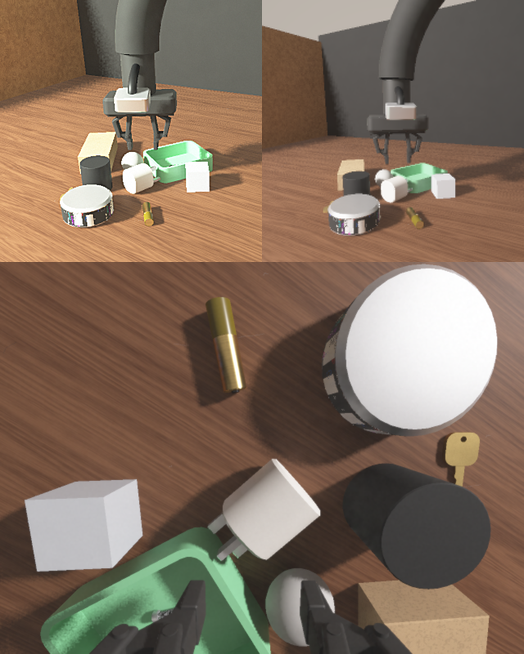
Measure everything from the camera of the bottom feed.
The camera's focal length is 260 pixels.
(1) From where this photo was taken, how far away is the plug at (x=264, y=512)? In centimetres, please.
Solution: 13.4 cm
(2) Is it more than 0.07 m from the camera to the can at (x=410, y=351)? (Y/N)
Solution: Y
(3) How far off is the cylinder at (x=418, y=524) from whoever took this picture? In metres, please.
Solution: 0.126 m
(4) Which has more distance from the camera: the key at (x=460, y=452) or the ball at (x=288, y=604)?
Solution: The key
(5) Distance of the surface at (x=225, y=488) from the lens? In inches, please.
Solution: 6.9 in
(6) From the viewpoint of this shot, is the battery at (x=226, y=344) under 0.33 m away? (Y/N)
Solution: Y
